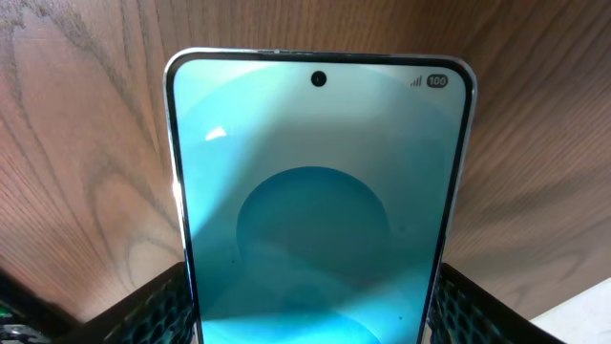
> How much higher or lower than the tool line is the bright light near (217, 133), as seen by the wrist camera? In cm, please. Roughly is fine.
up by 5 centimetres
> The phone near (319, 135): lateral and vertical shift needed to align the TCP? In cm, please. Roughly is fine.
right by 0 centimetres / up by 5 centimetres
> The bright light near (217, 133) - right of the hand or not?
no
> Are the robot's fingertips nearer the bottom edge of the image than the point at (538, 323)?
no
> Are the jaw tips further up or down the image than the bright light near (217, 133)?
down
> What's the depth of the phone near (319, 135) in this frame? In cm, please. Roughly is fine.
7 centimetres
